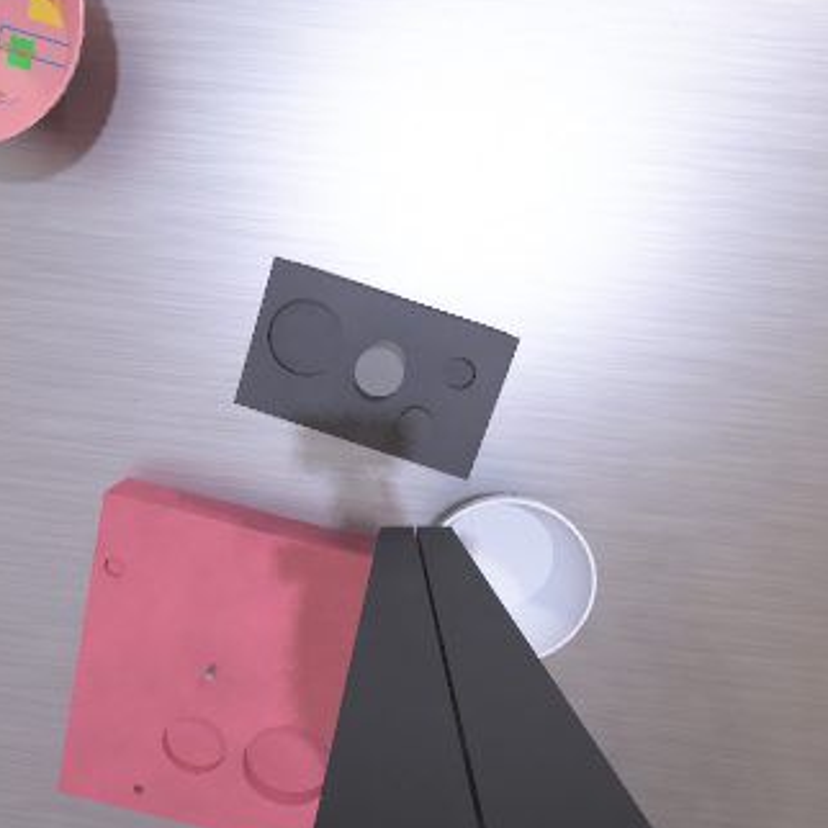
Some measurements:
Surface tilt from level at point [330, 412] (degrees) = 0 degrees
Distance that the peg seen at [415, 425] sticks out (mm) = 9 millimeters
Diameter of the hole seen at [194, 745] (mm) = 37 millimeters
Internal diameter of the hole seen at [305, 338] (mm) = 31 millimeters
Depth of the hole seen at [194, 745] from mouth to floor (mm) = 6 millimeters
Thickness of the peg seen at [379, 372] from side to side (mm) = 17 millimeters
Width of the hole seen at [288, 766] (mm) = 52 millimeters
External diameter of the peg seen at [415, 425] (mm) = 13 millimeters
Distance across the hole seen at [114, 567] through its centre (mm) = 11 millimeters
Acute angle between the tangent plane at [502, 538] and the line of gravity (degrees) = 90 degrees
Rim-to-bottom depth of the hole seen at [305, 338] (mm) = 6 millimeters
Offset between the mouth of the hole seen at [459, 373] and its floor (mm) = 7 millimeters
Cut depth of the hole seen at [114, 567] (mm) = 4 millimeters
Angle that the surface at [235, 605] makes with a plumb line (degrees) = 90 degrees
